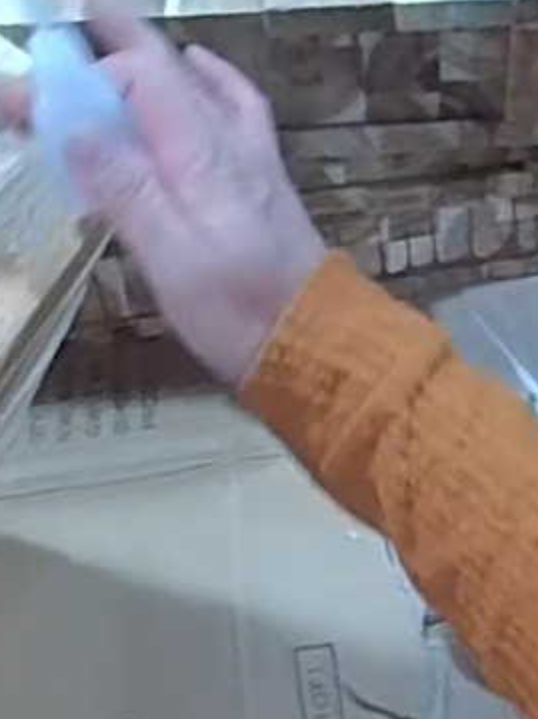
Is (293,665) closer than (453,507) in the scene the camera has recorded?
No

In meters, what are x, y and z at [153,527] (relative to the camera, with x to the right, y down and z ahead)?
(-0.072, 0.103, 0.733)

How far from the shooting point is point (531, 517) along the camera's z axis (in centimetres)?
35.9

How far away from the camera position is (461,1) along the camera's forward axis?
565mm

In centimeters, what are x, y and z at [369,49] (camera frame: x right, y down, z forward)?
(5.2, -16.2, 59.8)

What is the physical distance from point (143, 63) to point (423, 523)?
0.560 feet

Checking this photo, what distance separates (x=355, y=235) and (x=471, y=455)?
44.4 centimetres

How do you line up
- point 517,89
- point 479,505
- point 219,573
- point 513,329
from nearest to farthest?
point 479,505 → point 517,89 → point 219,573 → point 513,329

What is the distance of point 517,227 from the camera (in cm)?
82.1

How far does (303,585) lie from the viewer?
69.8 cm

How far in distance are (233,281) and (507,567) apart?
0.122 metres

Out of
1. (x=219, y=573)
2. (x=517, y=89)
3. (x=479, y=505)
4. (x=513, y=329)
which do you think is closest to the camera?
(x=479, y=505)

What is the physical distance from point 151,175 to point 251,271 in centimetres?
4.3

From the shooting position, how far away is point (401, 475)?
369 mm

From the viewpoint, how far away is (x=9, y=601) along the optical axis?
0.704 metres

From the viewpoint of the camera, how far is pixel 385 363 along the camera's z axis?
0.368 m

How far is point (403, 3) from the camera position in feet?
1.854

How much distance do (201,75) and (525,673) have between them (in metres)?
0.233

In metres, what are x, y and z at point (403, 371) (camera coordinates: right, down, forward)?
(0.042, 0.004, 0.369)

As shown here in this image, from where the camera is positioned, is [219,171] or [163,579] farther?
[163,579]

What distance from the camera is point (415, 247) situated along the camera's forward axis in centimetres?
82.1

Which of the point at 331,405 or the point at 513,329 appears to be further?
the point at 513,329

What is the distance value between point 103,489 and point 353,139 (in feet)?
0.920
